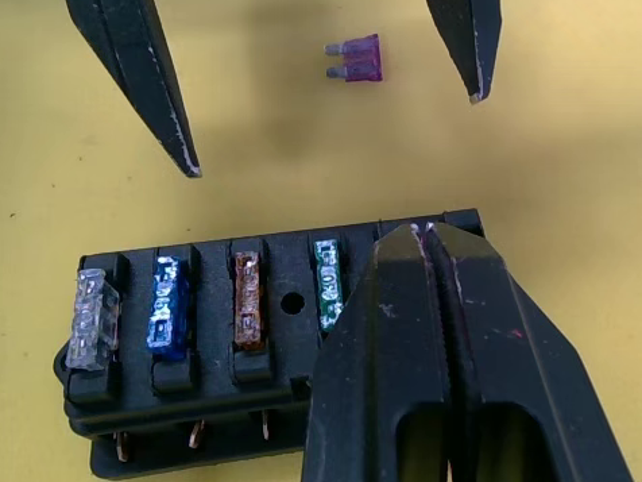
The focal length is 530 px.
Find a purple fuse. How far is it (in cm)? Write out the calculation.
Location: (358, 58)
Opposite edges: (352, 39), (355, 81)
Size in pixels = sqrt((355 - 352)^2 + (81 - 39)^2) = 42 px
Real size ≈ 1.4 cm
Distance from the camera = focal length * real size / size in pixels = 530 * 1.4 / 42 = 17.7 cm
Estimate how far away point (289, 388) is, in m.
0.106
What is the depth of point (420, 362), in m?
0.061
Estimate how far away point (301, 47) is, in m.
0.188
